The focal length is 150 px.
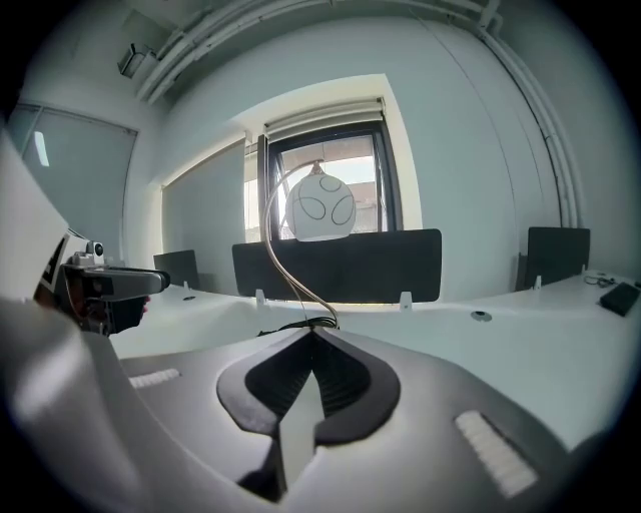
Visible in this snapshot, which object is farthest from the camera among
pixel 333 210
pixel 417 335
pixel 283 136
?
pixel 283 136

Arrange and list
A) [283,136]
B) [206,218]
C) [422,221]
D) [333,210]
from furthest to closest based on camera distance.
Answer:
1. [206,218]
2. [283,136]
3. [422,221]
4. [333,210]

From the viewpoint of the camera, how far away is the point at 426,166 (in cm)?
43.3

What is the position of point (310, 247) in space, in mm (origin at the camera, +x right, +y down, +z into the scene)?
(-32, -25, 508)

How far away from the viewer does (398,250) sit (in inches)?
16.98

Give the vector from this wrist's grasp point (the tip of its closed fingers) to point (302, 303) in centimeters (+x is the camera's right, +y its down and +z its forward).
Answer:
(-5.8, 12.5, 44.0)

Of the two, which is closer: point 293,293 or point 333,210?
point 333,210

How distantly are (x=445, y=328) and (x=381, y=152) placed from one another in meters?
0.86

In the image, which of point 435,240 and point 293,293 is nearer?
point 435,240

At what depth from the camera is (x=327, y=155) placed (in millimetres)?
826

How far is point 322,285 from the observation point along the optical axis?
20.08 inches

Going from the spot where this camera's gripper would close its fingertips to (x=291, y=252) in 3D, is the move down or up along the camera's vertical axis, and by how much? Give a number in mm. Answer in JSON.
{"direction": "up", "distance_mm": 61}

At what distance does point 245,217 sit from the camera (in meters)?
0.81

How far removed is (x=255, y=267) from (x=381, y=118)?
0.98 metres

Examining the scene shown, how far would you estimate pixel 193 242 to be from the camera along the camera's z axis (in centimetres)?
94.2

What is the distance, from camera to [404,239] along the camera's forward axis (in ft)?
1.39

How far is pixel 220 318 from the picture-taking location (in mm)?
449

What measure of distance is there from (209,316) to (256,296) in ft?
0.66

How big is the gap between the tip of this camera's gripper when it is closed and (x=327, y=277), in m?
0.40

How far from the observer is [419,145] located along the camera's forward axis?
42.9 centimetres

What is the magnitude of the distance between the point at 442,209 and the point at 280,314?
0.67 metres

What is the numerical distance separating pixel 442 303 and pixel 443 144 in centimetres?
59.1

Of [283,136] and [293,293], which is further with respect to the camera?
[283,136]

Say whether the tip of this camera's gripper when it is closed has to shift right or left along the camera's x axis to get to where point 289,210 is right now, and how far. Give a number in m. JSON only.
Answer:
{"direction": "left", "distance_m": 0.043}

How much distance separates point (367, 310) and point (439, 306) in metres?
0.25

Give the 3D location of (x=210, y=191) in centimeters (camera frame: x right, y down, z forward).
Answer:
(-74.4, -43.1, 85.3)

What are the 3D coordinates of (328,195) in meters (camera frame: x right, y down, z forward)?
(0.011, -0.090, 0.220)
